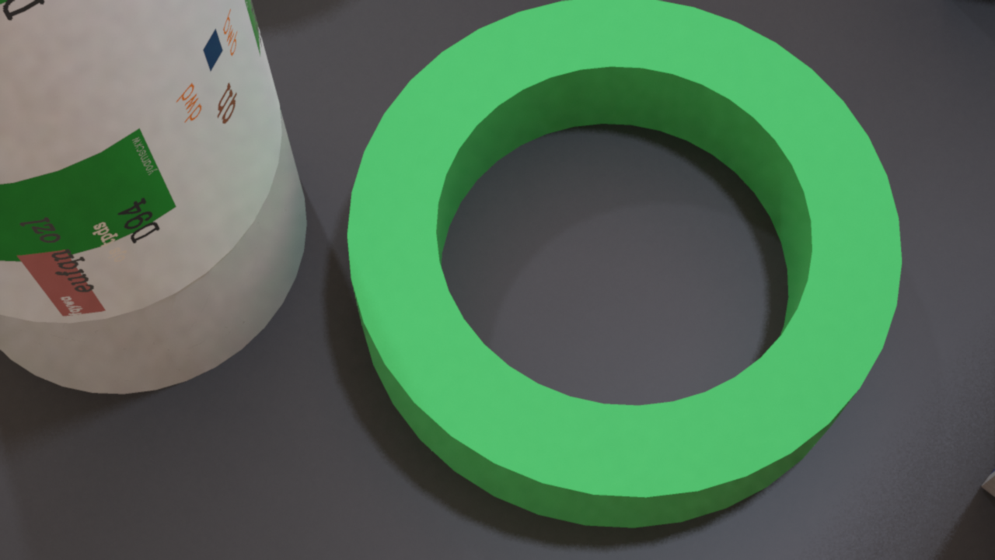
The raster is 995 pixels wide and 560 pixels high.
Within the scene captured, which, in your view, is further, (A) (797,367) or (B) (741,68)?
(B) (741,68)

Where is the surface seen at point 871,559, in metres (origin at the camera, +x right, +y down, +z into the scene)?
(0.075, 0.056, 0.273)

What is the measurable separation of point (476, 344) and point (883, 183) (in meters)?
0.09

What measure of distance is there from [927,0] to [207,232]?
18.5cm

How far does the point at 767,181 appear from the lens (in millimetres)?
296

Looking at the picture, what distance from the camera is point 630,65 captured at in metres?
0.29

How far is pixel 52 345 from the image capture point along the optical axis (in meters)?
0.26

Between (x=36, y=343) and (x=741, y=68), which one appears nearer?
(x=36, y=343)

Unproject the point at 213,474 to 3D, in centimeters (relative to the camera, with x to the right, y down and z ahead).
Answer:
(-5.8, 4.0, 27.9)

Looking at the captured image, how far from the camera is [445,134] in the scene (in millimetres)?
284

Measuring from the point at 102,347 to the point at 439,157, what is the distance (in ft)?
0.25

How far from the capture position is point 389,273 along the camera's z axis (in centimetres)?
27.1

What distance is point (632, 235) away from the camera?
11.87 inches

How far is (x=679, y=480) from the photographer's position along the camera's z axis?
25.4 cm

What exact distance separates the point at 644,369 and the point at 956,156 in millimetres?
89

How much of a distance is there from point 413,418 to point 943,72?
0.15 metres

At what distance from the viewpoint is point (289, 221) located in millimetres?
281

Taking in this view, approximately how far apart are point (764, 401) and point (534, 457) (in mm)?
46

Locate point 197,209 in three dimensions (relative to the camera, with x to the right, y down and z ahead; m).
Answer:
(-0.052, -0.012, 0.235)

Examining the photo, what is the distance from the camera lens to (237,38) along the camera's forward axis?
8.73 inches
